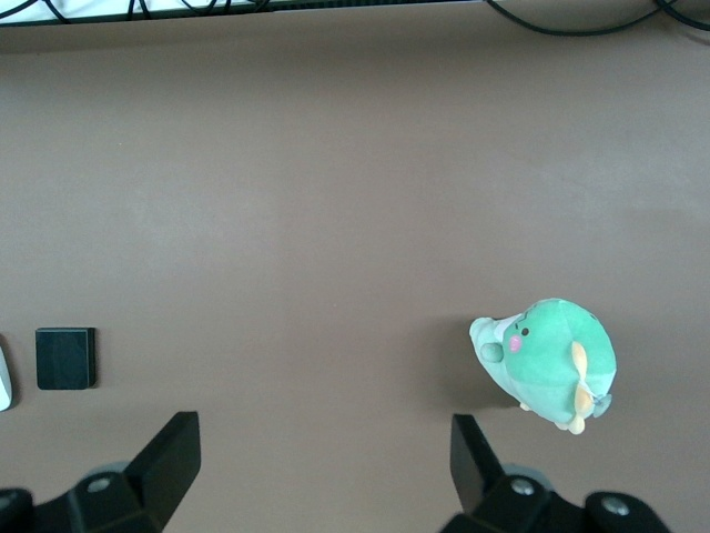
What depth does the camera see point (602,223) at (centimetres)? roughly 57.6 centimetres
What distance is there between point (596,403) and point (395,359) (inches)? roughly 10.0 inches
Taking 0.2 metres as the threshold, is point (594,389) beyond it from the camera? yes
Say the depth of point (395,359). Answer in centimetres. roughly 58.7 centimetres
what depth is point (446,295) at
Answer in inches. roughly 23.0 inches
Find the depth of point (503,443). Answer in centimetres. roughly 58.7 centimetres
